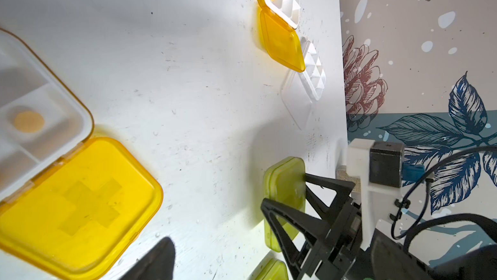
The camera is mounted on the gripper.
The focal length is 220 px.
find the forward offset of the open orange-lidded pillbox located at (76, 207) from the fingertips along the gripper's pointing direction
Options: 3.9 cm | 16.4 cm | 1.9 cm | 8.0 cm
3.9 cm

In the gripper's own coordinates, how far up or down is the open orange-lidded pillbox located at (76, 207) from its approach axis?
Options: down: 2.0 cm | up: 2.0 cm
down: 2.0 cm

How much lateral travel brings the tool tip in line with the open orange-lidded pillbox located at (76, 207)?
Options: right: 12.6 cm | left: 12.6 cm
left: 12.6 cm

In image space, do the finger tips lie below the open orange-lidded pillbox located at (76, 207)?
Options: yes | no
yes

